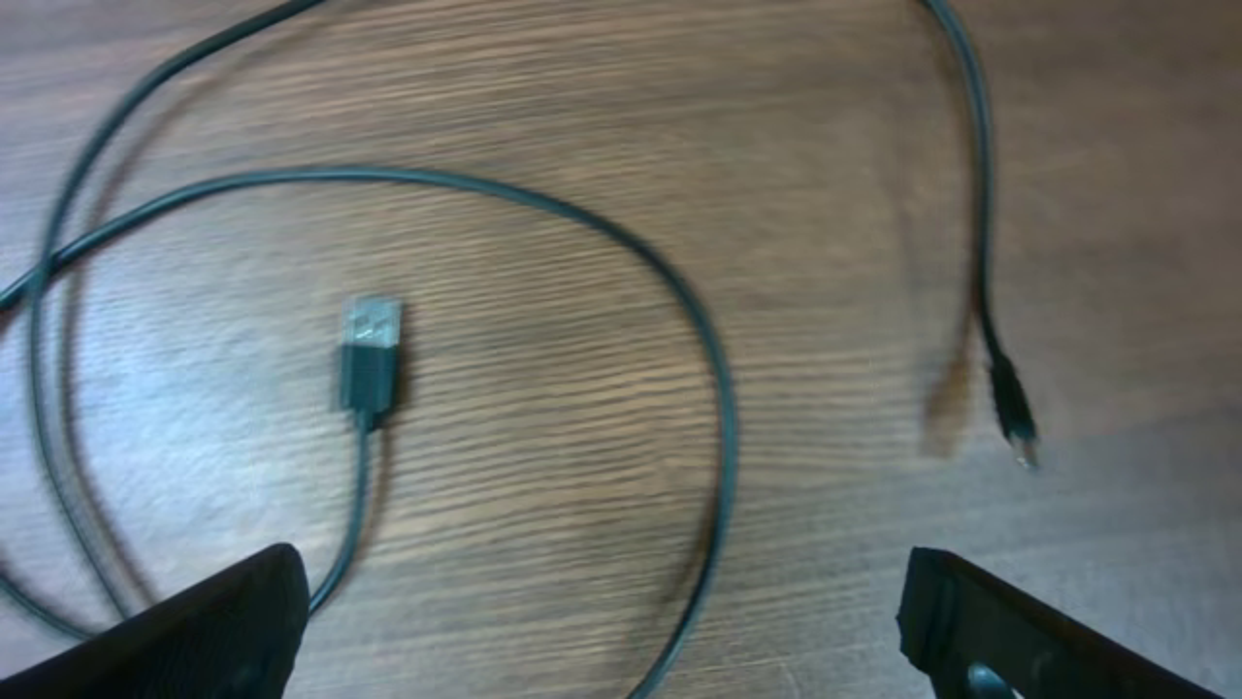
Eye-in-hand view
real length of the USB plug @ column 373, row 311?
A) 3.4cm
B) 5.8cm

A

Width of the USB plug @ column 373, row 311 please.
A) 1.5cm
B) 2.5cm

A

